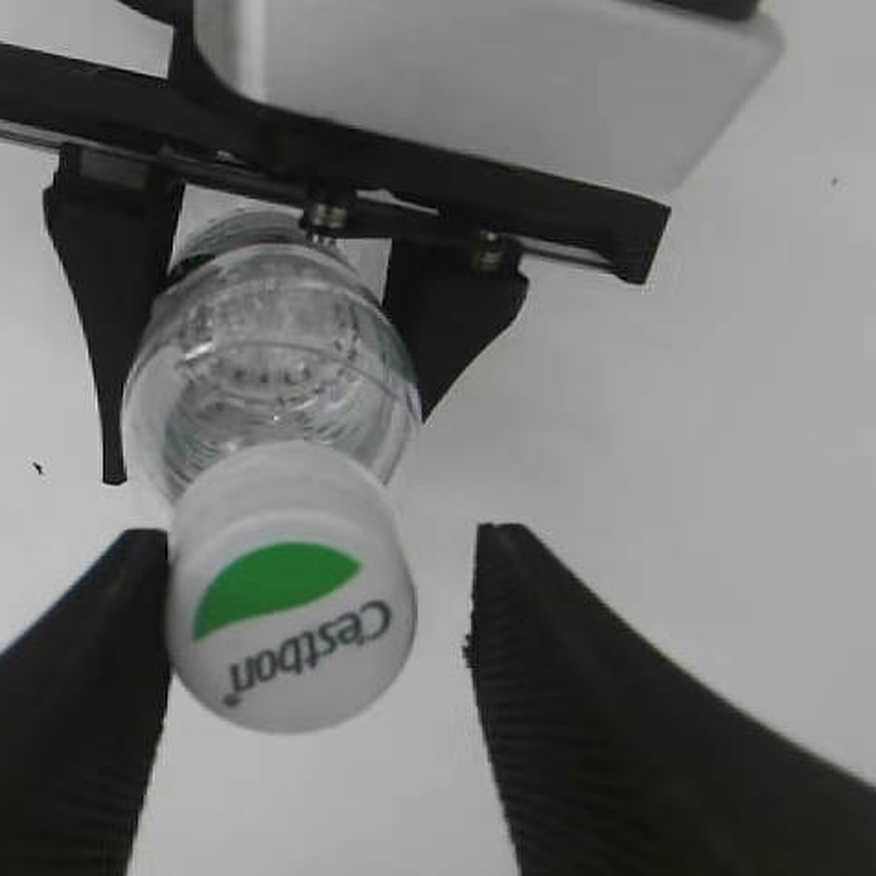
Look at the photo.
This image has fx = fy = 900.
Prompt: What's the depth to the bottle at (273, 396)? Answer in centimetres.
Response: 15.5 cm

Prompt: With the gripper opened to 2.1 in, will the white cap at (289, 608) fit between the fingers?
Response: yes

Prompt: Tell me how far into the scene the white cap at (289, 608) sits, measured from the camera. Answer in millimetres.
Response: 107 mm

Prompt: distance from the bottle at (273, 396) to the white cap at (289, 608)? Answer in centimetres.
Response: 5.5 cm

